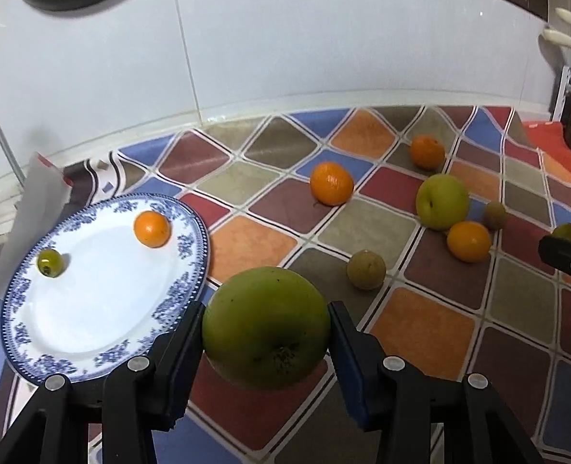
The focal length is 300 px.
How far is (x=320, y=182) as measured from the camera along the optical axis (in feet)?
0.851

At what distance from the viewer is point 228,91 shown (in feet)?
1.100

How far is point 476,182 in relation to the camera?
29.7 cm

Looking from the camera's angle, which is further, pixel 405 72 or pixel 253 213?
pixel 405 72

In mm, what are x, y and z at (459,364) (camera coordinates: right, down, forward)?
(113, 84, 153)

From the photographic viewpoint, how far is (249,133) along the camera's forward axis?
34.5cm

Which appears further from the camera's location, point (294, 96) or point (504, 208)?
point (294, 96)

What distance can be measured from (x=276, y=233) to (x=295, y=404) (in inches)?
5.63

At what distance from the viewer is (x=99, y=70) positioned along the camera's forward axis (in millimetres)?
271

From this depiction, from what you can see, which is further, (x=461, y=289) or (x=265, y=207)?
(x=265, y=207)

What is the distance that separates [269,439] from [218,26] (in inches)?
15.21

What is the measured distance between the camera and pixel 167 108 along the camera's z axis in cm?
33.0

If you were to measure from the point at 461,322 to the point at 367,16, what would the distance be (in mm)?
359

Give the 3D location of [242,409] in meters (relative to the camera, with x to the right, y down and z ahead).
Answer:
(-0.023, 0.101, 0.146)

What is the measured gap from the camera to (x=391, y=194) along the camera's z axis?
0.935 ft

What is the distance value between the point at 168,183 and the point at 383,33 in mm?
342

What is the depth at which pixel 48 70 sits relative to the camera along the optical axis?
0.243 meters
